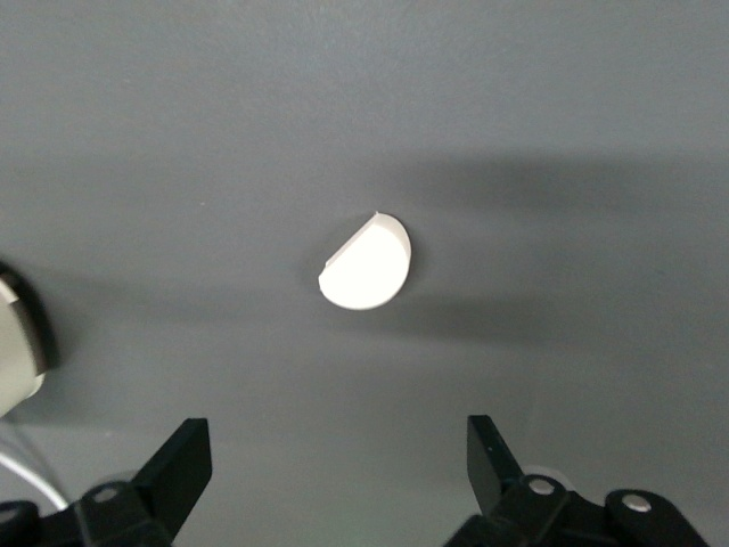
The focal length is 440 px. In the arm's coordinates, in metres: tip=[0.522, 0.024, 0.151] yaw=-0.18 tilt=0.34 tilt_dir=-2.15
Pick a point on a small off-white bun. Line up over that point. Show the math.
Small off-white bun: pixel (365, 263)
Going straight down, the gripper lands at: (377, 301)
Offset right in the picture ≈ -0.008 m
Offset up in the picture ≈ 0.025 m
Picture right, in the arm's axes = (cos(yaw), sin(yaw)) = (cos(-0.18), sin(-0.18)) = (0.984, -0.179)
Picture up, in the arm's axes = (-sin(yaw), cos(yaw)) = (0.179, 0.984)
Move = offset right × picture right + offset up × picture up = -0.008 × (0.984, -0.179) + 0.025 × (0.179, 0.984) = (-0.003, 0.026) m
Goal = tip + move = (0.522, 0.024) + (-0.003, 0.026) = (0.519, 0.050) m
Distance to move = √((-0.003)² + 0.026²) = 0.026 m
Lined up before the move (within 0.02 m)? 0.026 ≥ 0.02, so no
